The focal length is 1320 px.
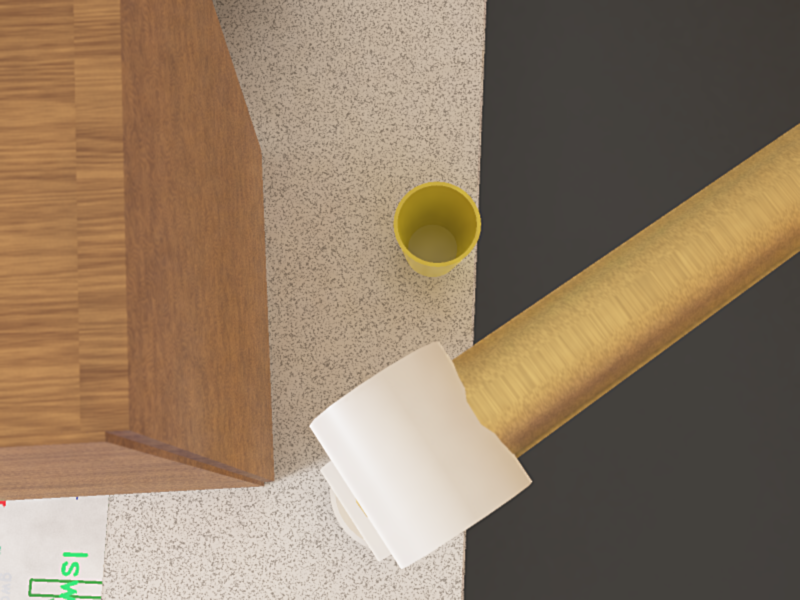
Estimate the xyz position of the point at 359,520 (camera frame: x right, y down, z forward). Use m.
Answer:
(-0.029, 0.159, 0.954)

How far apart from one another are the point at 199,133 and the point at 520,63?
121.0cm

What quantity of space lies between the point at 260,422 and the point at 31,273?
1.705 feet

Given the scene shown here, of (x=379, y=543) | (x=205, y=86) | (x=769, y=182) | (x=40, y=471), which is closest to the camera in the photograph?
(x=40, y=471)

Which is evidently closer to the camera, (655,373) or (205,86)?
(205,86)

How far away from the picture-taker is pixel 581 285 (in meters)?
0.653

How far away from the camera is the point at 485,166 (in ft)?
6.011

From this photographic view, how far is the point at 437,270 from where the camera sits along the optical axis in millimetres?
1048

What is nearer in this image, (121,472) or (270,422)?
(121,472)

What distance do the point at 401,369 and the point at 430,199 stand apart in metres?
0.472

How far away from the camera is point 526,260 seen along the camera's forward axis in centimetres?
181.1

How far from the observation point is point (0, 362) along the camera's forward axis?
0.466m

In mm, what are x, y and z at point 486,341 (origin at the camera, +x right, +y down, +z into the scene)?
(42, 20, 637)

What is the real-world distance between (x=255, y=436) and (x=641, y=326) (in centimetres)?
37.3

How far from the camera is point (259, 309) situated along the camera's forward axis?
1023 millimetres

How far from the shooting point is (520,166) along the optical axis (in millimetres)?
1833

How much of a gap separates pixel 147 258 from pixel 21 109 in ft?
0.248

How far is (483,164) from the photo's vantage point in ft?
6.013

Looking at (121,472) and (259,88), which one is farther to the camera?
(259,88)

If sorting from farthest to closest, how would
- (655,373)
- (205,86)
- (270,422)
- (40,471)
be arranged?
1. (655,373)
2. (270,422)
3. (205,86)
4. (40,471)

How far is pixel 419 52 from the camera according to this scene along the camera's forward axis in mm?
1145

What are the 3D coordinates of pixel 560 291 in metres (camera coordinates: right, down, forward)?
(0.080, -0.004, 0.655)
